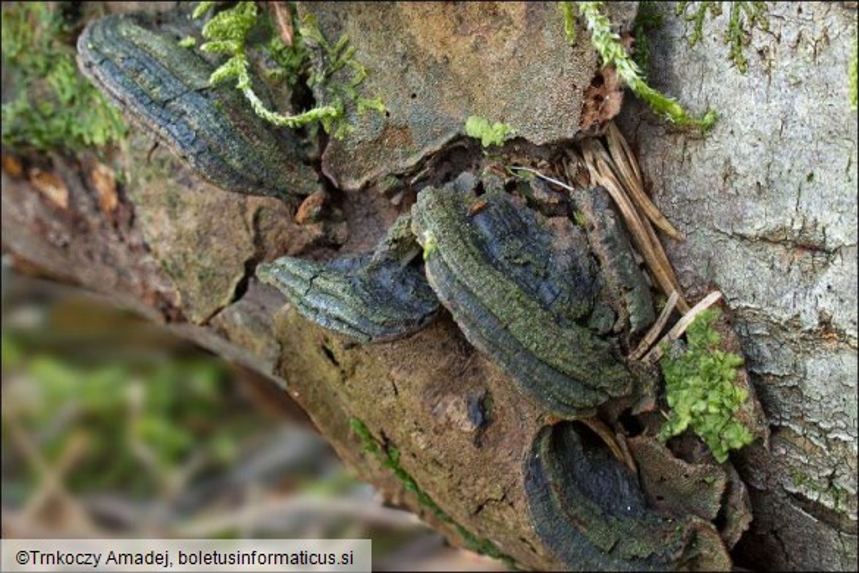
What is the real-world size of the dark green fungus cap near (190, 106) at its longest? (in centimetres) A rough figure will do.
Answer:
4 centimeters.
What distance separates the dead twig near (682, 325) from the camera? (in centimetres) A rough figure will do.
Answer:
22 centimeters.
Estimate the distance between the camera and the dark green fungus cap near (190, 106). (in centimetres) A rough figure will do.
Answer:
22 centimeters.
